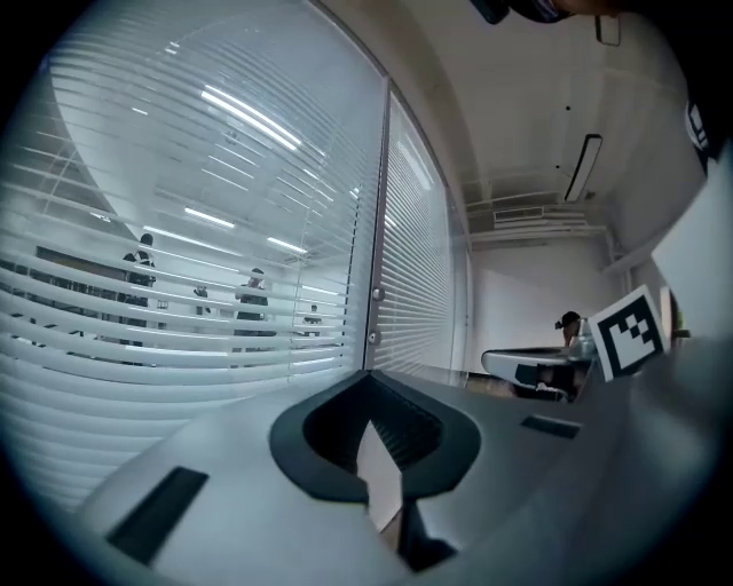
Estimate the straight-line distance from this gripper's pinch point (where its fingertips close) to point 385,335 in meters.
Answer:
0.33

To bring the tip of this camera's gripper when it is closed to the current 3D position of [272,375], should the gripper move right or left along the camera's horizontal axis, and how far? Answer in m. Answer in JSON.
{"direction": "left", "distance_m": 0.142}

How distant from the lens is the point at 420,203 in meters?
0.70

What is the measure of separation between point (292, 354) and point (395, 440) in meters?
0.21

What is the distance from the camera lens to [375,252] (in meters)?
0.39

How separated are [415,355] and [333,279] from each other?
0.45m

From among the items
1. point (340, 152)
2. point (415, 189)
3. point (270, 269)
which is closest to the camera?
point (270, 269)

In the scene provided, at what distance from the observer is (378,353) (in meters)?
0.40

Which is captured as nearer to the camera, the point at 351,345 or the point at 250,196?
the point at 250,196

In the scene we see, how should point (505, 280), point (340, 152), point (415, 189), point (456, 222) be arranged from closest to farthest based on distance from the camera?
point (340, 152), point (415, 189), point (456, 222), point (505, 280)

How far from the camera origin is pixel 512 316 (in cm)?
246.5

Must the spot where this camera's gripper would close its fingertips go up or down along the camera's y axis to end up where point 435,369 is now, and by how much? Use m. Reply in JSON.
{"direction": "down", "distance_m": 0.350}

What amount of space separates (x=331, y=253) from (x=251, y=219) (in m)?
0.15

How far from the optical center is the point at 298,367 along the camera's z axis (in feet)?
0.81

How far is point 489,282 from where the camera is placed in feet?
8.92

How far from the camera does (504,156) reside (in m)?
1.49

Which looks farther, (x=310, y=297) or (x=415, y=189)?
(x=415, y=189)

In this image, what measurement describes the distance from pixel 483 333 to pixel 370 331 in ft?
10.26

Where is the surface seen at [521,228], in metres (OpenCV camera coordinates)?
(2.732, -1.118, 2.357)

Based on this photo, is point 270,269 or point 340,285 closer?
point 270,269

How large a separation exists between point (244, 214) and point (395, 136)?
68.8 centimetres

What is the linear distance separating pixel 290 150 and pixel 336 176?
4.27 inches

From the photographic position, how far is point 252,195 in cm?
19.0

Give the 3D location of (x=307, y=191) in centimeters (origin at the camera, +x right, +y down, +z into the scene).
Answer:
(-10.2, -17.0, 26.2)

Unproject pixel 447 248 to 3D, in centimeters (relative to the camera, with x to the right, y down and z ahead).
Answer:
(55.6, -29.5, 112.1)

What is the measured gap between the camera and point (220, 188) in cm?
15.4

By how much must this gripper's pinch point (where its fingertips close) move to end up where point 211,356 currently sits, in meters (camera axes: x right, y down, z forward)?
(-0.186, 0.021, 0.041)
